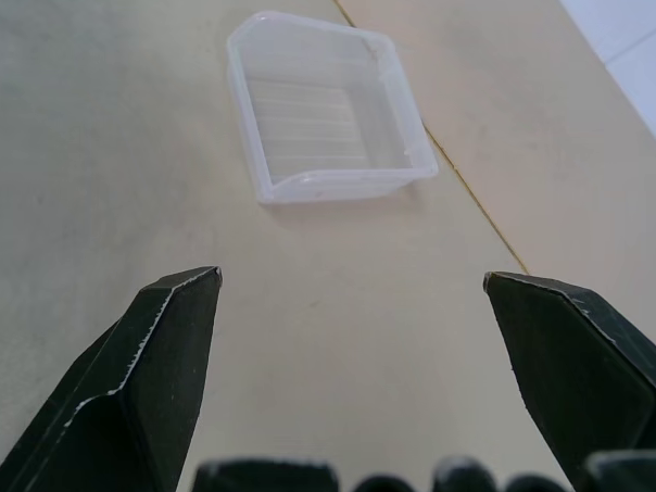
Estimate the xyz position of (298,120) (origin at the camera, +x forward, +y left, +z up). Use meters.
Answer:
(0.265, 0.019, 0.079)

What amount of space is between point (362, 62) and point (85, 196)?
0.209 meters

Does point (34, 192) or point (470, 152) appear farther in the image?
point (470, 152)

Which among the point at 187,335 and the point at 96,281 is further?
the point at 96,281

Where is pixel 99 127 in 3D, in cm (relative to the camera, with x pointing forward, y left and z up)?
(19.7, 10.8, 5.6)

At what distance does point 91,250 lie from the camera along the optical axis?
0.178 metres

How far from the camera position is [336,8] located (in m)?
0.318

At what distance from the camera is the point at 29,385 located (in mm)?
151

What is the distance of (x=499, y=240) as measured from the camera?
33.8 centimetres

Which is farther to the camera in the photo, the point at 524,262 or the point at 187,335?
the point at 524,262

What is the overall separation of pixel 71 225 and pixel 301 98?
0.520 ft

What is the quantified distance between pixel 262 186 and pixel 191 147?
0.042m

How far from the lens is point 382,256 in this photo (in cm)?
26.4

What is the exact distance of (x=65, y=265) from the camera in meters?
0.170

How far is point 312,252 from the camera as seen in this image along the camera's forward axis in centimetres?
23.8

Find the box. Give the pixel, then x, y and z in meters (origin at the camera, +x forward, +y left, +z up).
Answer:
(322, 108), at (0.280, 0.004, 0.091)

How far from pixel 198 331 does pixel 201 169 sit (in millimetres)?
150

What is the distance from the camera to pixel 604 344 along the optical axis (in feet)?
0.213
